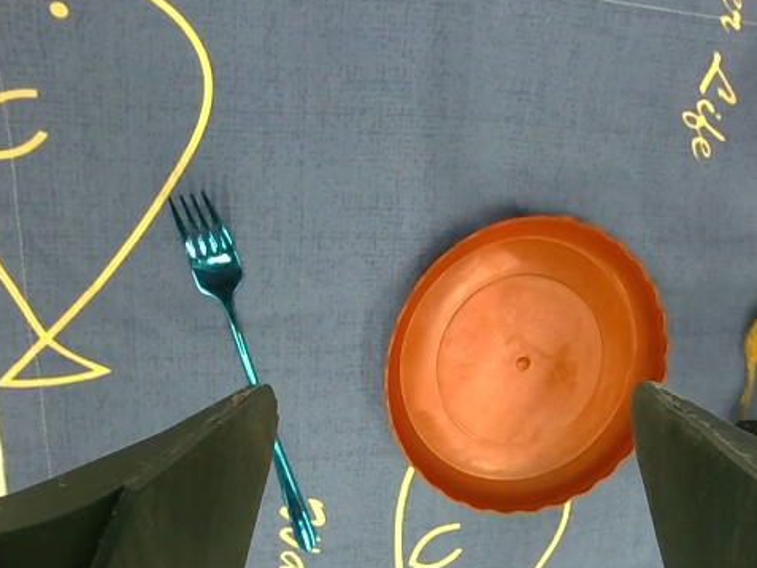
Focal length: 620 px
Query: How far is it from the fingertips to the fork at (208, 243)?
Result: Approx. 212 millimetres
Query: How far should the end effector advance along its axis to be level with the plate at (526, 341)?
Result: Approx. 145 millimetres
Query: Is the plate at (526, 341) sitting left or right of the fingertips?
Result: Right
